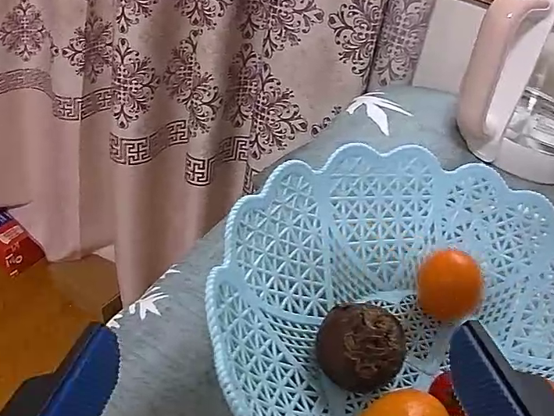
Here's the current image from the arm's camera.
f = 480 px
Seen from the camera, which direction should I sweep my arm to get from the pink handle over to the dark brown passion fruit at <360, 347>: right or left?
Left.
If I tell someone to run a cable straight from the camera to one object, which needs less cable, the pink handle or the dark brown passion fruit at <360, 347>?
The dark brown passion fruit.
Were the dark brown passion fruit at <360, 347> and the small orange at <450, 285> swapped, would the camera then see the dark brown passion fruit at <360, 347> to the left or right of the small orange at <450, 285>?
Right.
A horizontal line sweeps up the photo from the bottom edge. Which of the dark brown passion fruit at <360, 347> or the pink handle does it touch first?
The dark brown passion fruit.
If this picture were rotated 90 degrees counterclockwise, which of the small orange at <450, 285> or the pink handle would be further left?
The pink handle.
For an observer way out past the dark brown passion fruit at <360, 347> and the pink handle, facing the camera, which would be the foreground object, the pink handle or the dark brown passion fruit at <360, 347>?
The pink handle.
